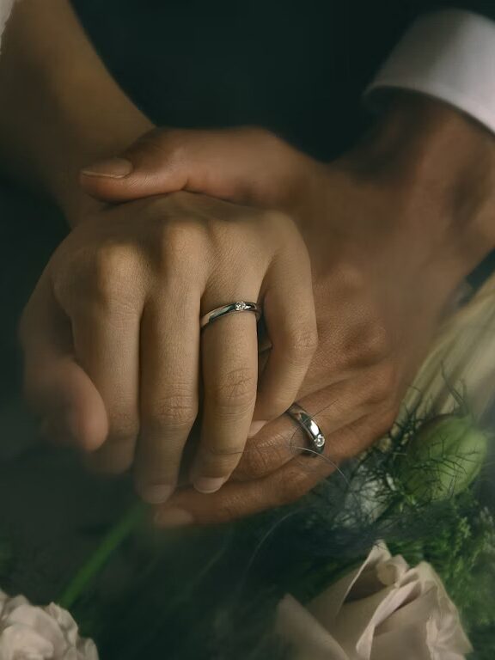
Query: How long is the silver ring with gemstone near (229, 310) in reality?
1. 0.9 centimeters
2. 1.9 centimeters
3. 4.0 centimeters
4. 8.4 centimeters
Result: 2
